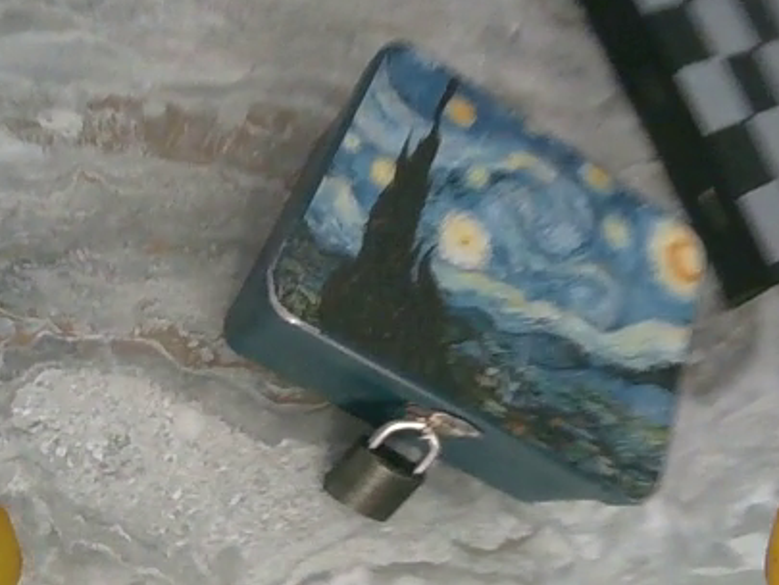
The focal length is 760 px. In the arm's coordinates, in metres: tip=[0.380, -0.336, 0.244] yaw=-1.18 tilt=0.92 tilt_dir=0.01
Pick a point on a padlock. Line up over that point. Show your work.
Padlock: pixel (383, 470)
Spot straight below the gripper: (129, 561)
Gap right in the picture ≈ 0.088 m
Gap up in the picture ≈ 0.035 m
Picture right, in the arm's axes = (cos(yaw), sin(yaw)) = (cos(-1.18), sin(-1.18)) = (0.381, -0.925)
Picture up, in the arm's axes = (-sin(yaw), cos(yaw)) = (0.925, 0.381)
Move = gap right × picture right + gap up × picture up = 0.088 × (0.381, -0.925) + 0.035 × (0.925, 0.381) = (0.066, -0.068) m
New position = tip + move = (0.380, -0.336) + (0.066, -0.068) = (0.446, -0.404) m
Distance to move = √(0.066² + (-0.068)²) = 0.095 m
Lined up to begin with (within 0.02 m)? 0.095 ≥ 0.02, so no
